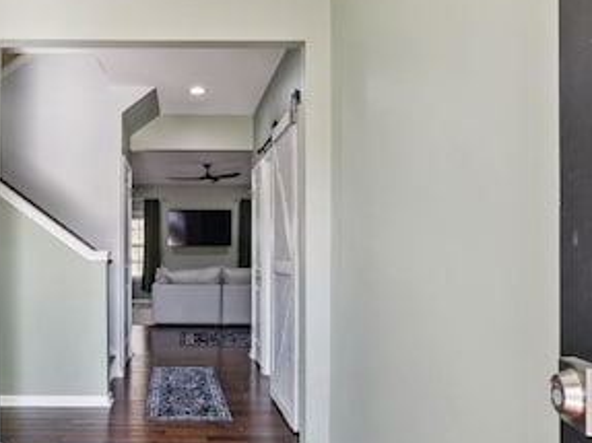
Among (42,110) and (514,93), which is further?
(42,110)

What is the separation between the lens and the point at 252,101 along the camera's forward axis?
685 centimetres

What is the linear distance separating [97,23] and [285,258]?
6.85ft

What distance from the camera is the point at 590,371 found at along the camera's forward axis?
69cm

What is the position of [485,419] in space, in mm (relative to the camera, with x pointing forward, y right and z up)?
(1695, 469, -506)

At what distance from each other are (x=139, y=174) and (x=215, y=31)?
8649 millimetres

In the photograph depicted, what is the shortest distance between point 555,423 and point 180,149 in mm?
6746

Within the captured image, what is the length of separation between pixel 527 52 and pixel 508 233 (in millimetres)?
414

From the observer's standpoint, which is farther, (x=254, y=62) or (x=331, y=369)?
(x=254, y=62)

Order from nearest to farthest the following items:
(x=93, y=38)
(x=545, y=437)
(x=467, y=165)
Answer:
(x=545, y=437) → (x=467, y=165) → (x=93, y=38)

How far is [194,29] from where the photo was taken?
10.6 feet

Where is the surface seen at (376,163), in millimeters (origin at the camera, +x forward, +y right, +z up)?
(2588, 297, 223)

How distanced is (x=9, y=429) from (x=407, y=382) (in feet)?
8.59

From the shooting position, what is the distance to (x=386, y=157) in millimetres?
2467

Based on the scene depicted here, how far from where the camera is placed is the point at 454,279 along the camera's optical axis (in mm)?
1871

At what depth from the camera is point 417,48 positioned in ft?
7.13

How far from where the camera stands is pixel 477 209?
1.75 metres

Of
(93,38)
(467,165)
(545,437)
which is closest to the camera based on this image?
(545,437)

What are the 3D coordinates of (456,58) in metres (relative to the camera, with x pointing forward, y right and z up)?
(1.87, 0.43, 0.45)

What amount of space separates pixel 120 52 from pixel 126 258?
1.98 m

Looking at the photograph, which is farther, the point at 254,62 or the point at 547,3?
the point at 254,62

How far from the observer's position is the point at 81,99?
18.4 ft

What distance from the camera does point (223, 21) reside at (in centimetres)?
325
